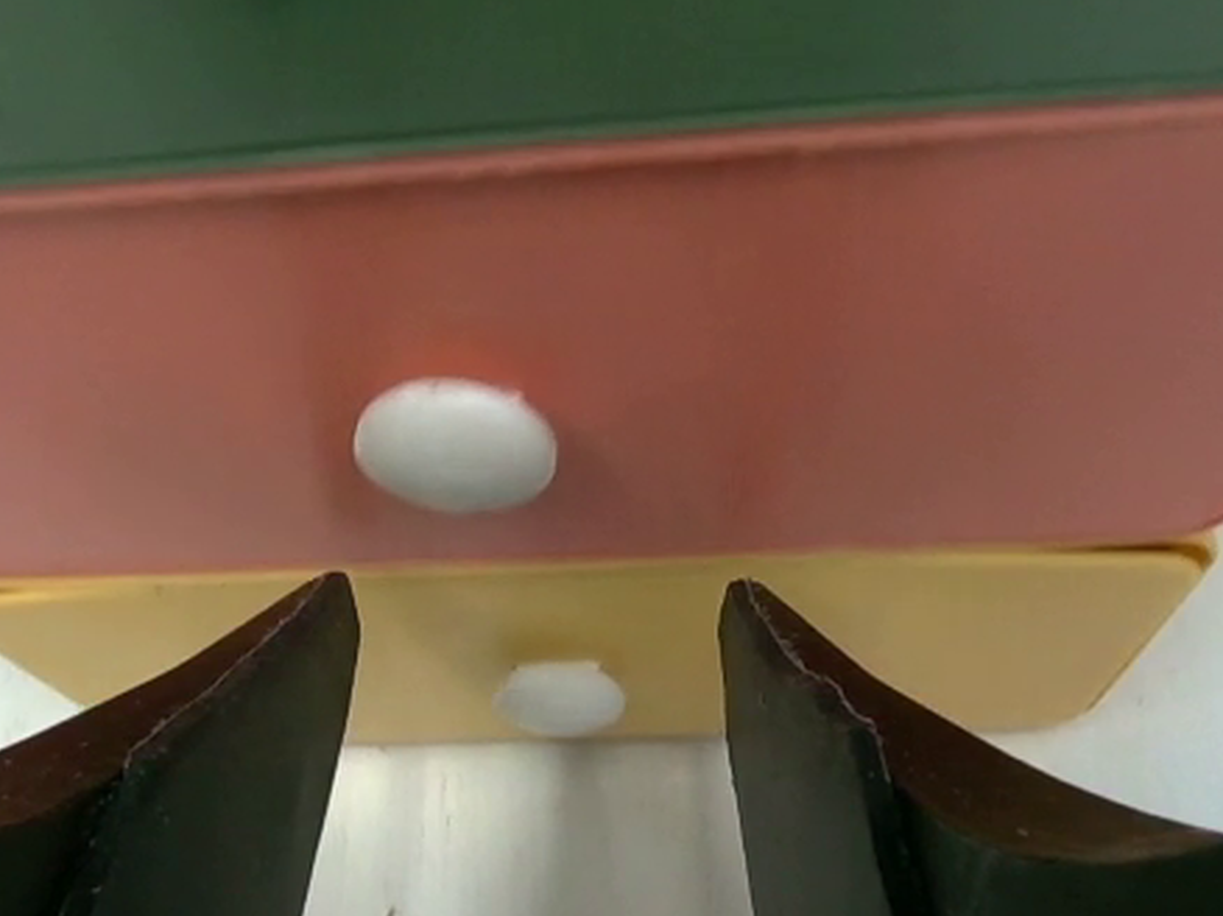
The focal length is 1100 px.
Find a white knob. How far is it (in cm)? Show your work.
Position in the image: (459, 448)
Endpoints: (353, 446), (554, 446)
Size in the image = 554 - 353 = 201 px
Actual size ≈ 2.1 cm
Distance from the camera = focal length · actual size / size in the image = 1100 · 2.1 / 201 = 11.5 cm
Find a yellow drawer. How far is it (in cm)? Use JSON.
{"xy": [1006, 638], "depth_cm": 16.1}
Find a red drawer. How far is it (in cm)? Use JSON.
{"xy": [1062, 328], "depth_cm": 10.1}
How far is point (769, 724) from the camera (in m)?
0.113
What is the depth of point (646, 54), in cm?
7.7
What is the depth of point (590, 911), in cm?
19.6
